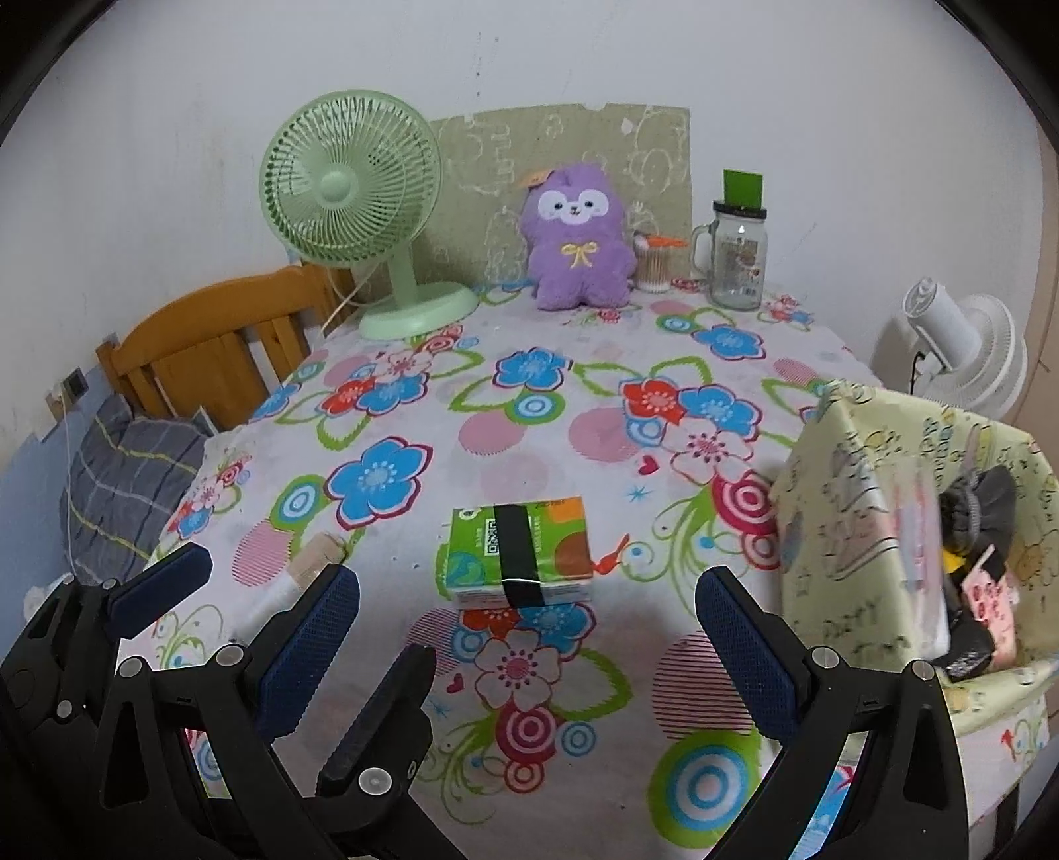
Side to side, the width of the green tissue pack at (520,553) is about 7.2 cm.
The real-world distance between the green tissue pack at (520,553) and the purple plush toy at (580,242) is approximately 40.5 cm.
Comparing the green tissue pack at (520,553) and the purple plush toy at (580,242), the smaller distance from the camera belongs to the green tissue pack.
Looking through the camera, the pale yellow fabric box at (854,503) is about 11.3 cm away.
